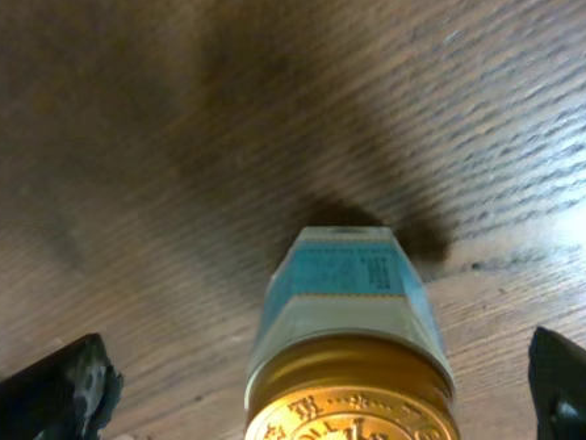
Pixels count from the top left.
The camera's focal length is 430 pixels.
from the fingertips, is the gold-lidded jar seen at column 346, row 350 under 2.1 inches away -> yes
